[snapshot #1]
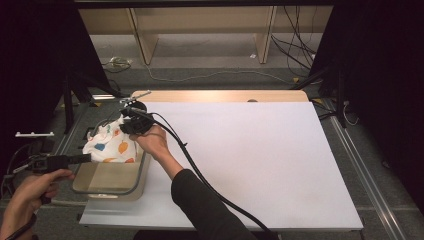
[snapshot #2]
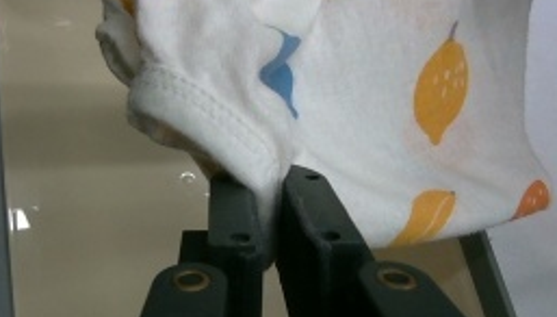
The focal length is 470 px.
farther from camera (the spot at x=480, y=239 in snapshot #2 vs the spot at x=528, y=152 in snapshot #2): The spot at x=480, y=239 in snapshot #2
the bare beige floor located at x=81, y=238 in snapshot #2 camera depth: 20.7 cm
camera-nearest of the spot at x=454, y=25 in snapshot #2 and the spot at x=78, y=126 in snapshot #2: The spot at x=454, y=25 in snapshot #2
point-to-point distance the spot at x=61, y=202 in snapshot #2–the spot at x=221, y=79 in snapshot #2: 15.1 cm
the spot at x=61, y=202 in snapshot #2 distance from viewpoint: 20.8 cm
